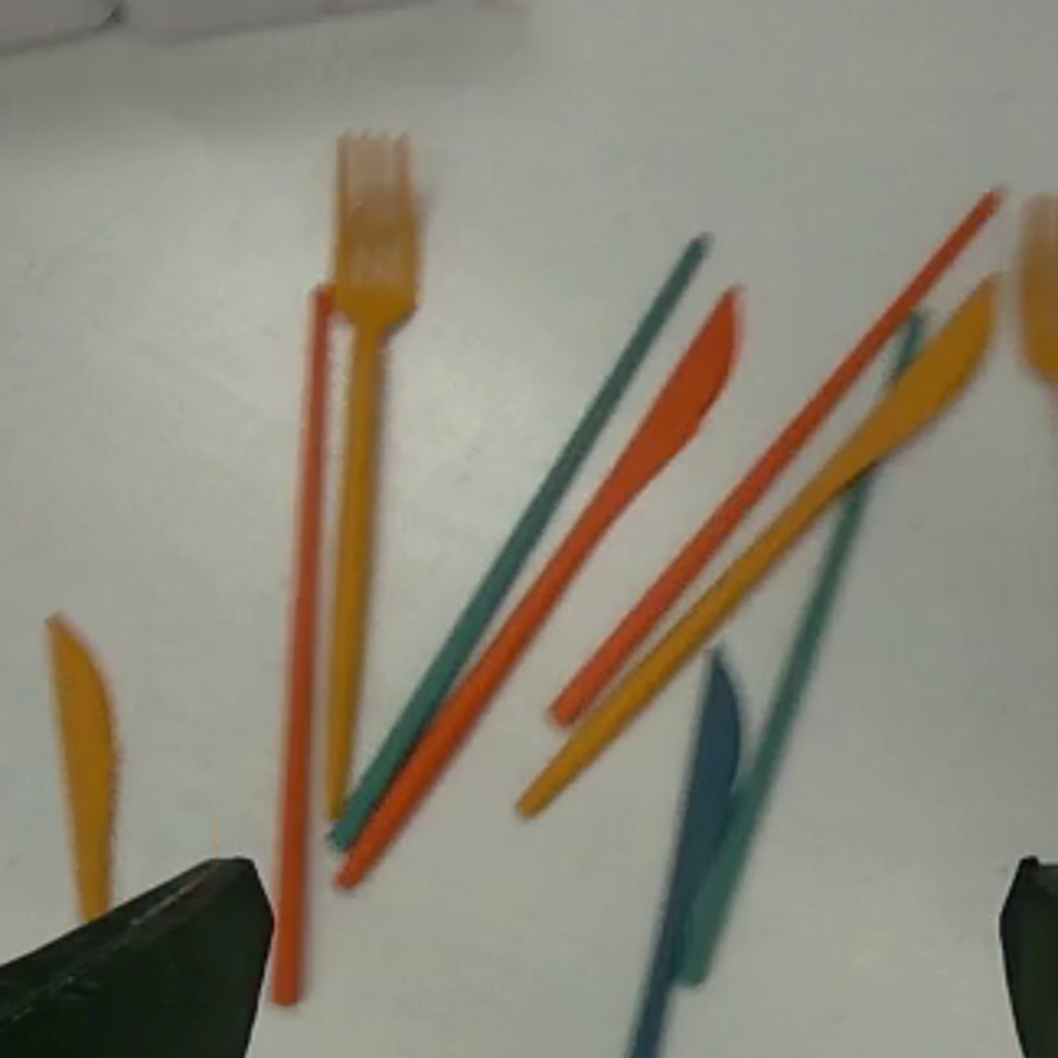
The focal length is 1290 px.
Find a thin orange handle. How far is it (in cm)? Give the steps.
Location: (742, 501)
Endpoints: (557, 720), (1003, 191)
Size in the image = sqrt((1003 - 557)^2 + (720 - 191)^2) = 692 px
Actual size: about 18.8 cm
Distance = focal length * actual size / size in the image = 1290 * 18.8 / 692 = 35.0 cm
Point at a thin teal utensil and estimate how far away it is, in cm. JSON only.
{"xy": [488, 599], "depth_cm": 33.3}
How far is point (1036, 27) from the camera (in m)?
0.353
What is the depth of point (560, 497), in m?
0.337
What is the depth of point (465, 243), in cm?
34.4
